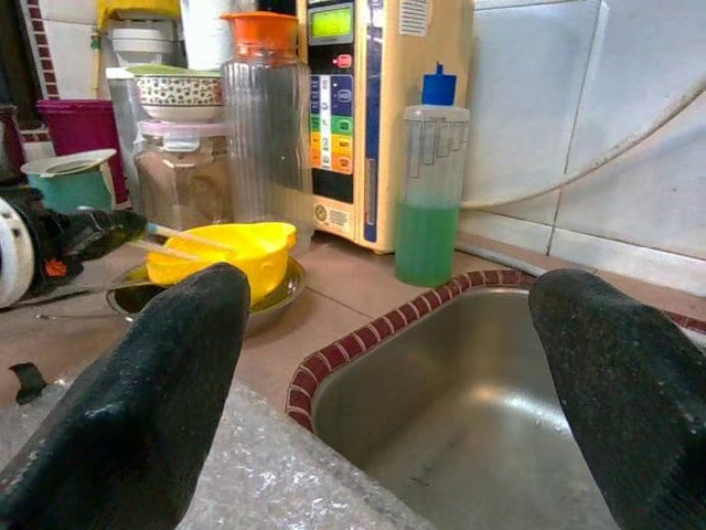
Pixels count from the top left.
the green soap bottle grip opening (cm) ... 5.6
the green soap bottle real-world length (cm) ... 20.5
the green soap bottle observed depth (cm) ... 40.3
